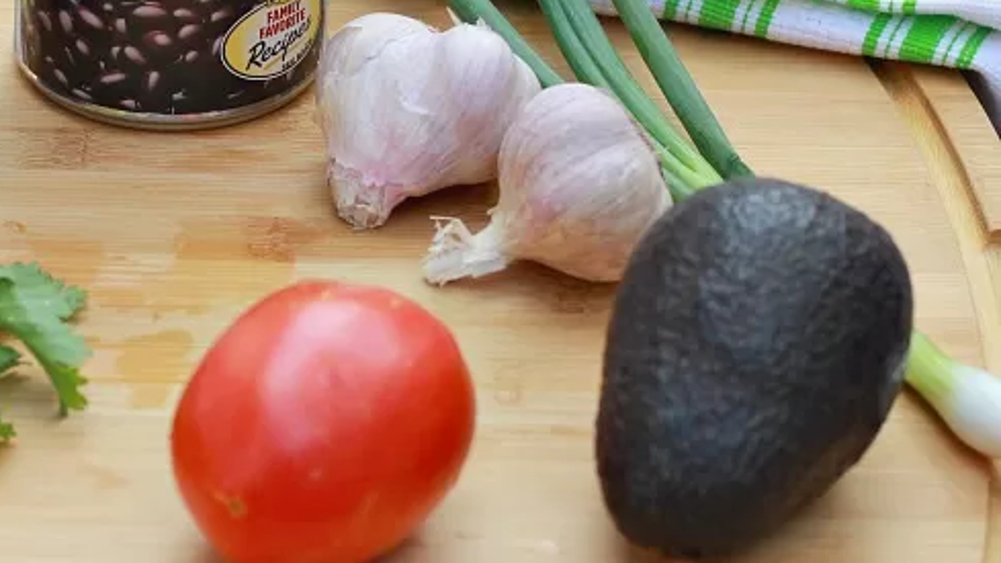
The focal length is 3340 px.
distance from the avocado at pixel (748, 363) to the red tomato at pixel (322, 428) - 3.4 inches
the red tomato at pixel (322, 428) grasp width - 2.1 inches
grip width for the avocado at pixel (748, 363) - 2.3 inches
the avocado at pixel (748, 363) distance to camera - 26.2 inches
